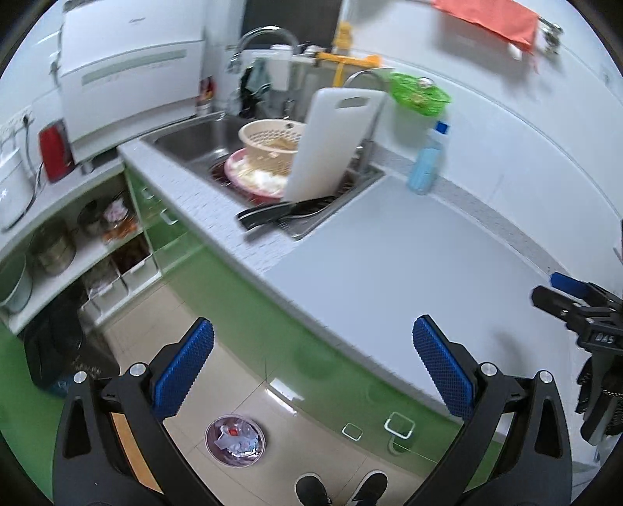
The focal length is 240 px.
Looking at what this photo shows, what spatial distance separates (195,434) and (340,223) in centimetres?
102.7

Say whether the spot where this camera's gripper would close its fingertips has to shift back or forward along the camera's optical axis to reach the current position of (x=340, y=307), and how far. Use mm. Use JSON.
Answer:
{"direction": "forward", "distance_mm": 189}

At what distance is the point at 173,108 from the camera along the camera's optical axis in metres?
0.701

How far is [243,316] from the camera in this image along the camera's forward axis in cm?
51.7

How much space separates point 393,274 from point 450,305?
117 mm

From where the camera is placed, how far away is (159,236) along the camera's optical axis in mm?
726

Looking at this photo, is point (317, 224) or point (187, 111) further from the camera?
point (187, 111)

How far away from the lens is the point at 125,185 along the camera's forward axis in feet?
2.783

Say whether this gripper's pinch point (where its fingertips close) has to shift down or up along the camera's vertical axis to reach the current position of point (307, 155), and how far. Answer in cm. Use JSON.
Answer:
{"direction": "up", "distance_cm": 19.2}

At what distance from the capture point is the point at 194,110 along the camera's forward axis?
792 millimetres

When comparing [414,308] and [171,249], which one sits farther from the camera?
[171,249]

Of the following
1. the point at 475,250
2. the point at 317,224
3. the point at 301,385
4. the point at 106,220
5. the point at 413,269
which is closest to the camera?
the point at 413,269

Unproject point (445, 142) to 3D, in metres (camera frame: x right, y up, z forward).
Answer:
(0.369, 0.302, 0.530)

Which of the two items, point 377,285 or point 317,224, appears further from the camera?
point 317,224

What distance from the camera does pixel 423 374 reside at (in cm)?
26.0

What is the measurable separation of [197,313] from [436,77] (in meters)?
1.313

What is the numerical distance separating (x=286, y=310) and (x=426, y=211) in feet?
1.404

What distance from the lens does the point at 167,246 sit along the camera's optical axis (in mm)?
713

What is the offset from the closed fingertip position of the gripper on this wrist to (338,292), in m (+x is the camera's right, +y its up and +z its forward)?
(0.040, -0.023, 0.205)

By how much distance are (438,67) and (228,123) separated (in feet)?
2.617

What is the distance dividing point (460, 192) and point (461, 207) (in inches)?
1.86

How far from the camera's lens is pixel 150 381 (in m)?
0.060

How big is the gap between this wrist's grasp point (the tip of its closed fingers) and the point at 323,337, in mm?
191

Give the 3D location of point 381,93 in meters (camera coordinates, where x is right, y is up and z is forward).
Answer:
(0.144, 0.324, 0.396)

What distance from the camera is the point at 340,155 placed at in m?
0.459

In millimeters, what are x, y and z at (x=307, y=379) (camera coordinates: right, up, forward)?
(-7, -310, 521)

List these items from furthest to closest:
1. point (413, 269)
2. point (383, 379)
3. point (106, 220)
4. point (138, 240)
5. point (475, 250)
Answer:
1. point (138, 240)
2. point (106, 220)
3. point (475, 250)
4. point (413, 269)
5. point (383, 379)
